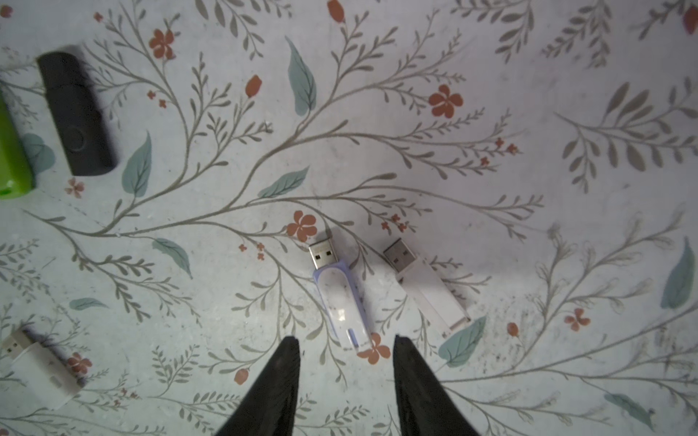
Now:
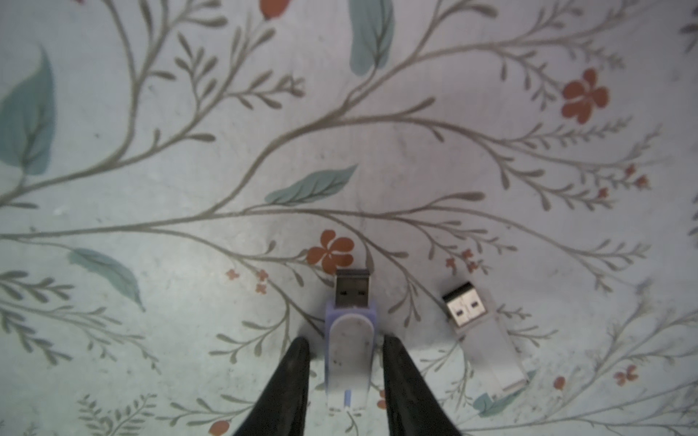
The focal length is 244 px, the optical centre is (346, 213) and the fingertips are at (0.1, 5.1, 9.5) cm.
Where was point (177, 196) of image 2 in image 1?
[209, 199]
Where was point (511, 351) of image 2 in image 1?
[447, 292]
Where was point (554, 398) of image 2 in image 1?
[513, 346]
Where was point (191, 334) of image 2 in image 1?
[220, 294]
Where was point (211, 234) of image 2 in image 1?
[229, 221]
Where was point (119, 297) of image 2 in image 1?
[178, 269]
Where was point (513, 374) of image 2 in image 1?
[454, 312]
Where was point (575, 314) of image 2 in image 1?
[501, 260]
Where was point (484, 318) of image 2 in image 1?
[414, 263]
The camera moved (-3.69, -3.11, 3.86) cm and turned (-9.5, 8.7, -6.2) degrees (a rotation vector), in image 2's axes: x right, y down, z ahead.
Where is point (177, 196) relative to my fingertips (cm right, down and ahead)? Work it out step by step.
Same point in image 1: (209, 199)
Lens distortion: small
Corrected for the turn = (209, 199) rotated by (9.5, -8.7, 6.2) degrees = (155, 135)
Shift in y = 135 − 196 = -61 px
Pixels from centre = 135 − 213 = -78 px
Depth = (focal length × move down − pixels from centre × move ahead) ÷ shift = (244 × (-3.11) − (-78) × 3.86) ÷ (-61) = (-758.84 − (-301.08)) ÷ (-61) = -457.76 ÷ (-61) = 7.5 cm
Right of the camera = (x − centre x) × depth ÷ focal length = (177 − 346) × 7.5 ÷ 244 = -5.2 cm
Down from the camera = (y − centre y) × depth ÷ focal length = (196 − 213) × 7.5 ÷ 244 = -0.5 cm
Offset = (right, down, depth) − fingertips = (-5.2, -0.5, 7.5) − (0.1, 5.1, 9.5) = (-5.3, -5.6, -2.0) cm
If I closed now, would that point be between the fingertips? no
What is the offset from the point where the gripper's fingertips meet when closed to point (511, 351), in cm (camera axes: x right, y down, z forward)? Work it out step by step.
Same point in image 1: (447, 292)
Lens distortion: small
Corrected for the turn = (447, 292) rotated by (9.5, -8.7, 6.2) degrees = (397, 254)
Shift in x = 397 − 511 = -114 px
Pixels from centre = 397 − 346 = 51 px
Depth = (focal length × move right − pixels from centre × move ahead) ÷ shift = (244 × (-3.69) − 51 × 3.86) ÷ (-114) = (-900.36 − 196.86) ÷ (-114) = -1097.22 ÷ (-114) = 9.6 cm
Right of the camera ≈ 6.6 cm
Down from the camera ≈ 5.1 cm
Offset = (right, down, depth) − fingertips = (6.6, 5.1, 9.6) − (0.1, 5.1, 9.5) = (6.5, 0.0, 0.1) cm
If I closed now, would that point be between the fingertips? no
